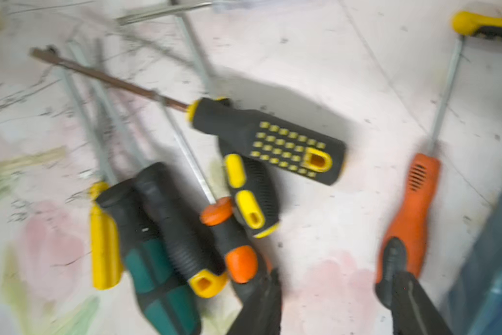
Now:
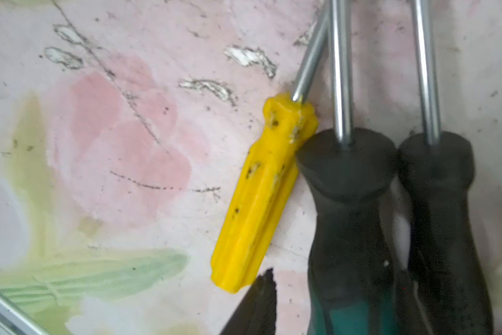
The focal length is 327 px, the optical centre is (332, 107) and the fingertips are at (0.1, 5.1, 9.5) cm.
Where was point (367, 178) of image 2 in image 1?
[122, 190]
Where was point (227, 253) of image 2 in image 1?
[95, 267]
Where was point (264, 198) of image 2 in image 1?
[99, 228]
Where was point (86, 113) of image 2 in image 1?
[33, 239]
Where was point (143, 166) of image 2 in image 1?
[63, 252]
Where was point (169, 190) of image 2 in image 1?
[77, 260]
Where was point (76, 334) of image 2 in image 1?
out of view
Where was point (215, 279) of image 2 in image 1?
[96, 285]
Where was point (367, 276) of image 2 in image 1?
[134, 236]
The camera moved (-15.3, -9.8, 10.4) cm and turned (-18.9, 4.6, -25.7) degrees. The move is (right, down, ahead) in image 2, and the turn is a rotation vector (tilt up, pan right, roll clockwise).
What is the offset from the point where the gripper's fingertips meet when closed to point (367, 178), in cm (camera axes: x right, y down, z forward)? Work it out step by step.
In image 1: (122, 190)
Lens distortion: small
With the camera's turn undone = (122, 190) rotated by (18.9, -4.6, 25.7) degrees = (87, -27)
Shift in x = 87 - 367 = -280 px
Pixels from centre = 87 - 332 = -245 px
Depth = (focal length * move right - pixels from centre * move ahead) / shift = (327 * (-15.3) - (-245) * 10.4) / (-280) = (-5003.1 - (-2548)) / (-280) = -2455.1 / (-280) = 8.8 cm
Right of the camera = (x - centre x) * depth / focal length = (367 - 332) * 8.8 / 327 = 0.9 cm
Down from the camera = (y - centre y) * depth / focal length = (178 - 107) * 8.8 / 327 = 1.9 cm
From the fingertips = (right, down, depth) - fingertips = (0.9, 1.9, 8.8) - (0.1, 5.1, 9.5) = (0.8, -3.2, -0.7) cm
Between the fingers? no
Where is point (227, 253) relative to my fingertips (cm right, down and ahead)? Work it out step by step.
In image 1: (95, 267)
Lens distortion: small
With the camera's turn undone = (95, 267) rotated by (18.9, -4.6, 25.7) degrees = (42, 36)
Shift in y = 36 - 253 = -217 px
Pixels from centre = 36 - 107 = -71 px
Depth = (focal length * move down - pixels from centre * move ahead) / shift = (327 * (-9.8) - (-71) * 10.4) / (-217) = (-3204.6 - (-738.4)) / (-217) = -2466.2 / (-217) = 11.4 cm
Right of the camera ~ -3.6 cm
Down from the camera ~ 4.7 cm
From the fingertips = (right, down, depth) - fingertips = (-3.6, 4.7, 11.4) - (0.1, 5.1, 9.5) = (-3.7, -0.4, 1.9) cm
Between the fingers? no
